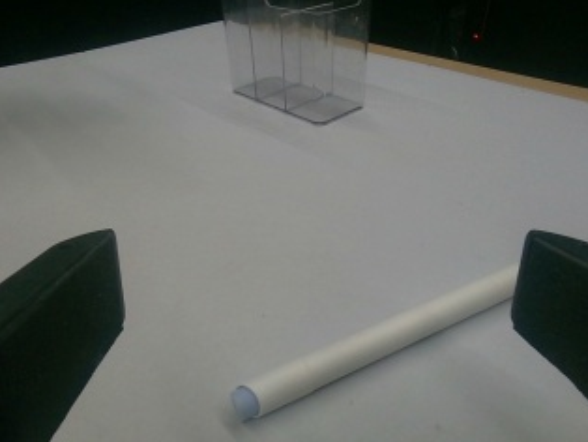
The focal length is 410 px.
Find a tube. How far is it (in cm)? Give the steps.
Location: (382, 341)
Edge pixels: (365, 329), (379, 360)
Size in pixels = √((379 - 365)² + (360 - 329)²) = 34 px
True size ≈ 1.2 cm
Distance = focal length × true size / size in pixels = 410 × 1.2 / 34 = 14.5 cm
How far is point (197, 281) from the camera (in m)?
0.199
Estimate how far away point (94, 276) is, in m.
0.077
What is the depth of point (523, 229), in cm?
22.1
